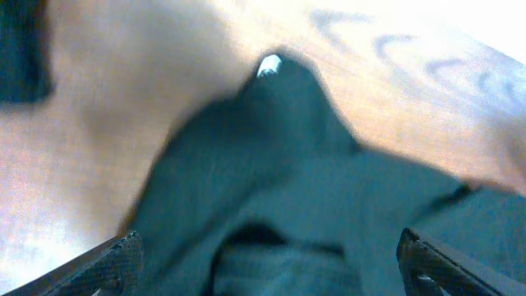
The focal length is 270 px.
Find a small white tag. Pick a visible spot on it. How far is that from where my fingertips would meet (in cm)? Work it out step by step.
Where the fingertips would meet: at (262, 243), depth ≈ 9.5 cm
Small white tag: at (269, 67), depth ≈ 24.9 cm
Forward = object depth - fingertip depth = 24.9 - 9.5 = 15.4 cm
Right of the fingertips ≈ 0.4 cm
Down from the fingertips ≈ -11.0 cm
Straight-line distance = √(forward² + right² + down²) = √(15.4² + 0.4² + (-11.0)²) = 18.9 cm
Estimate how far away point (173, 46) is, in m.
0.218
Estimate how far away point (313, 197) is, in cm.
25.6
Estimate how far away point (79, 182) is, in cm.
17.5
